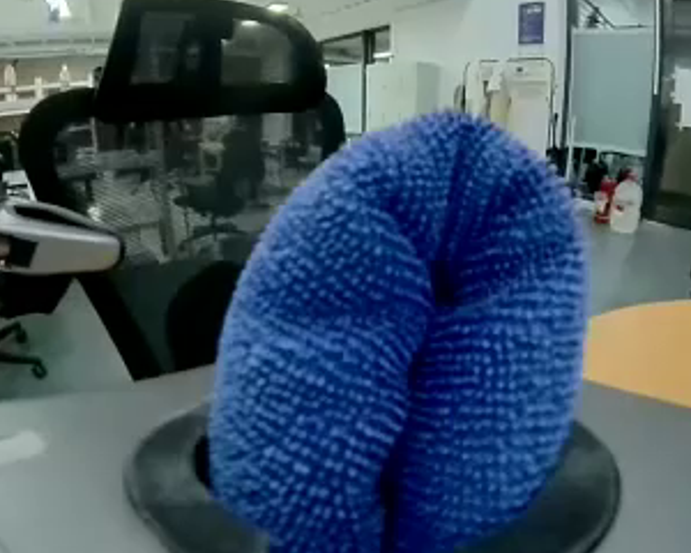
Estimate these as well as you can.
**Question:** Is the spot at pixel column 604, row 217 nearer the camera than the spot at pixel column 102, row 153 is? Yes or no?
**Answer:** No

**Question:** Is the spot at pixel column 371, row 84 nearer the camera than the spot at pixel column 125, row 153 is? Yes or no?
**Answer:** No

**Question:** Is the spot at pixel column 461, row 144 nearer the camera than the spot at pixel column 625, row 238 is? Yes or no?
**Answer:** Yes

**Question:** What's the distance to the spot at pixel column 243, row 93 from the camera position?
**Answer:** The depth is 46.1 centimeters.

